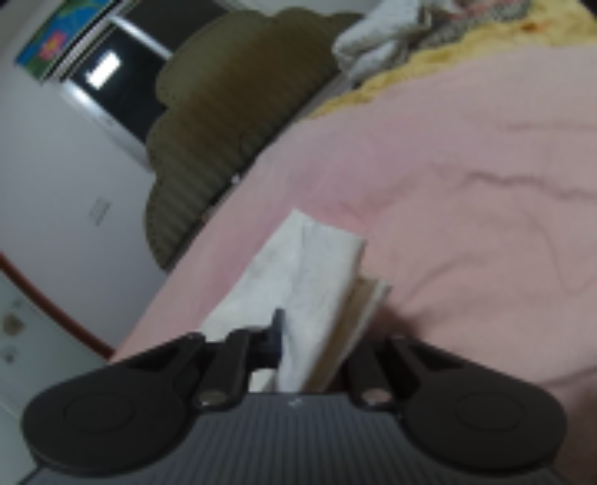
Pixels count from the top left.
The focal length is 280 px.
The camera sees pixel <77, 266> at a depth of 135 centimeters.
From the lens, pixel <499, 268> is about 9 centimeters away.
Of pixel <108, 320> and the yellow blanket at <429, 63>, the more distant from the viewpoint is pixel <108, 320>.
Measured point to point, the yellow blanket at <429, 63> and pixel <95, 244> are 178 centimeters apart.
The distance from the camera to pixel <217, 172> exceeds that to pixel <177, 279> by 75 centimeters.
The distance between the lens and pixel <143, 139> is 132 centimeters.
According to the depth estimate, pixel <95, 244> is 136 centimeters from the camera.
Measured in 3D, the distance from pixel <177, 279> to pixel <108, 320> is 130 centimeters.
